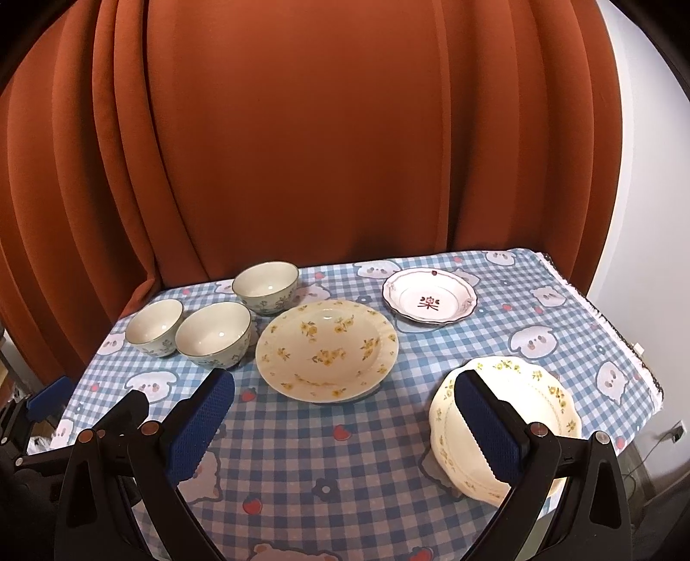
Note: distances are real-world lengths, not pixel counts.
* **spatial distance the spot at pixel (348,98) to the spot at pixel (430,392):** 513 mm.
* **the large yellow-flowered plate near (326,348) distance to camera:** 396 mm.
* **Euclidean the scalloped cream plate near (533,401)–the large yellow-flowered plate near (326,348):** 315 mm.
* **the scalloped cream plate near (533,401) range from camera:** 269 mm.
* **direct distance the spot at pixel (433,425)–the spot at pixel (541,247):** 679 mm.
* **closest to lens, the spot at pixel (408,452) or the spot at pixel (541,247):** The spot at pixel (408,452).
